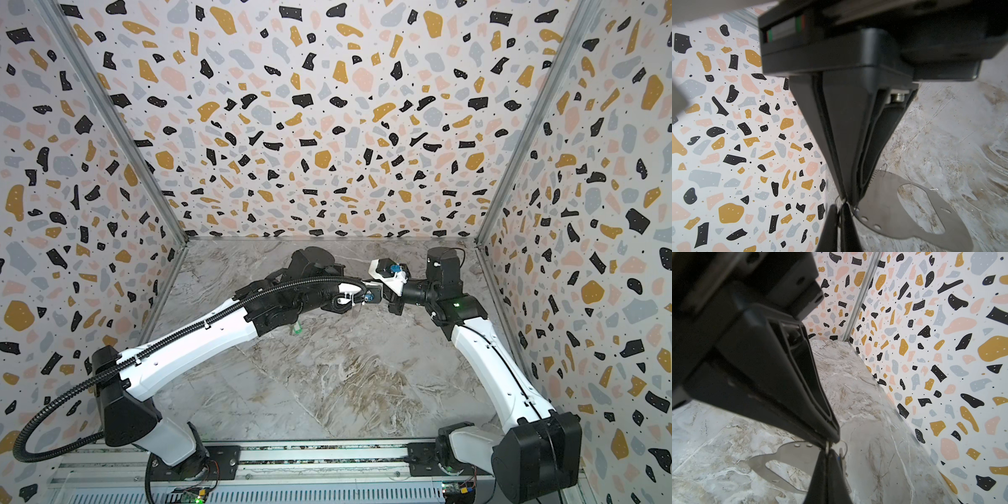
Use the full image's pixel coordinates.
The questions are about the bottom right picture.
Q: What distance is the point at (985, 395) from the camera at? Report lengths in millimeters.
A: Approx. 409mm.
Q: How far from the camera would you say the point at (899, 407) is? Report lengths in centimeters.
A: Approx. 62.9cm.
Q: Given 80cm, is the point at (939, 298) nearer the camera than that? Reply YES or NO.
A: YES.
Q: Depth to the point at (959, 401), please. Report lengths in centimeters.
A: Approx. 45.6cm.
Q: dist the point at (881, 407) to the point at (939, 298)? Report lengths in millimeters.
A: Approx. 397mm.
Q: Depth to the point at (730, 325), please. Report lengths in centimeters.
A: Approx. 4.5cm.
